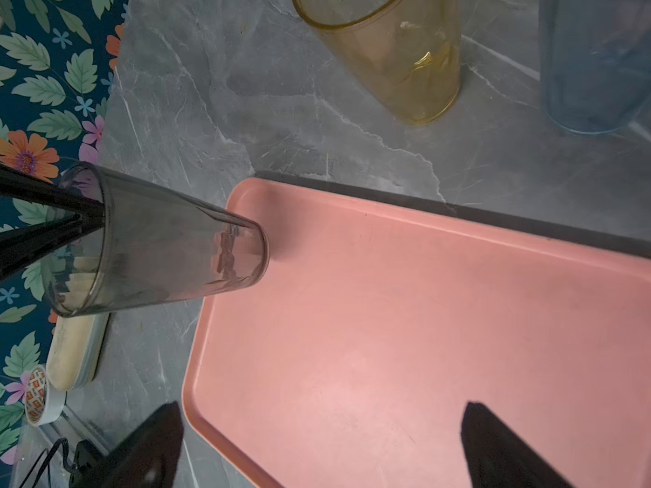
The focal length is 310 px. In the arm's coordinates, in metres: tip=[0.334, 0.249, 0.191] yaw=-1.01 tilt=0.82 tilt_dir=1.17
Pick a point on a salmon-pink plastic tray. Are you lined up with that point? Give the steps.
Salmon-pink plastic tray: at (406, 312)
Spot straight below the gripper: (433, 351)
Gap right in the image ≈ -0.019 m
Gap up in the image ≈ 0.026 m
Image right, in the arm's axes = (cos(yaw), sin(yaw)) = (cos(-1.01), sin(-1.01)) = (0.532, -0.847)
Image up, in the arm's axes = (-sin(yaw), cos(yaw)) = (0.847, 0.532)
Move = gap right × image right + gap up × image up = -0.019 × (0.532, -0.847) + 0.026 × (0.847, 0.532) = (0.012, 0.030) m
New position = tip + move = (0.334, 0.249) + (0.012, 0.030) = (0.346, 0.279) m
Length of the move = √(0.012² + 0.030²) = 0.032 m
Lined up (within 0.02 m)? 0.032 ≥ 0.02, so no
